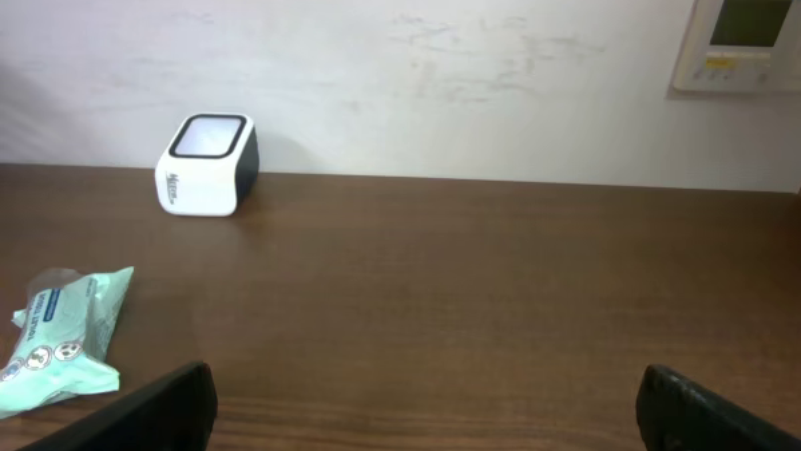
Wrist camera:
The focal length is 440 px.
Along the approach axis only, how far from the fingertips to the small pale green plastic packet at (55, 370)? 13.3 cm.
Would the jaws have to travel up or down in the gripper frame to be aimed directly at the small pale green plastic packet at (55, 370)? Down.
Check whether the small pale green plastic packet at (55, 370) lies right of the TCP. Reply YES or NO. NO.
